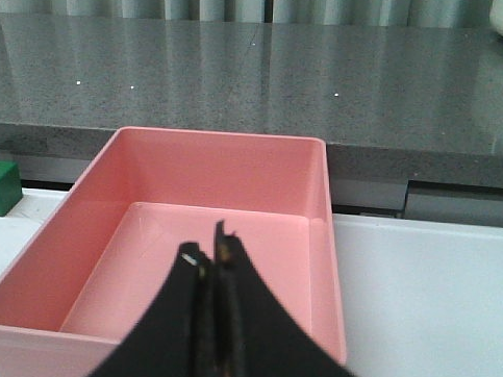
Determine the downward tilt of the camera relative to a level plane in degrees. 31
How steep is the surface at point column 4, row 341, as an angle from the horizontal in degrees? 85
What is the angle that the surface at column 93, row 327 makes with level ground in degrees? 1
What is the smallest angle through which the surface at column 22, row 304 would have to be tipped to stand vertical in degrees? 3
